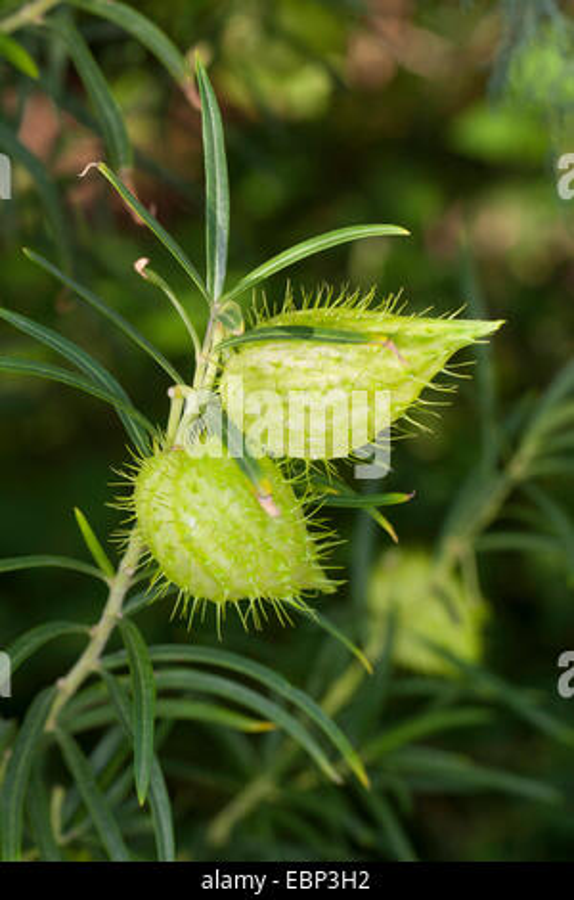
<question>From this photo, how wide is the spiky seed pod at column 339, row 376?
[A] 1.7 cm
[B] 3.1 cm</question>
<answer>[B] 3.1 cm</answer>
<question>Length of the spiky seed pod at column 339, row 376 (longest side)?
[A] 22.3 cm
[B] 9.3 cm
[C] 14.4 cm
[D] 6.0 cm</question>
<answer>[D] 6.0 cm</answer>
